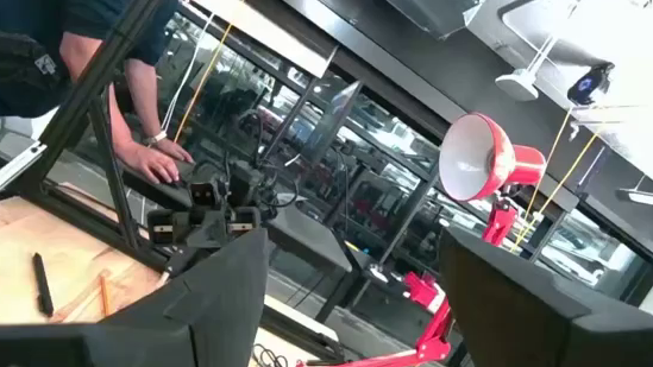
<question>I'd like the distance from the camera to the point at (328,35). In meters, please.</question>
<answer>It's roughly 3.323 m from the lens.</answer>
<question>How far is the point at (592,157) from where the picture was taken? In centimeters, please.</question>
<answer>377.6 cm, roughly.</answer>
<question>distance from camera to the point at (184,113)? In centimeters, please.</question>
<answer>About 340.7 cm from the camera.</answer>
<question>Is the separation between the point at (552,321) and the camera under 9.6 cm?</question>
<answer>yes</answer>
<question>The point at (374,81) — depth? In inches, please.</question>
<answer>133.6 in.</answer>
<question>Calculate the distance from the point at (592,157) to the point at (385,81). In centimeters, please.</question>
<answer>It's about 221.2 cm.</answer>
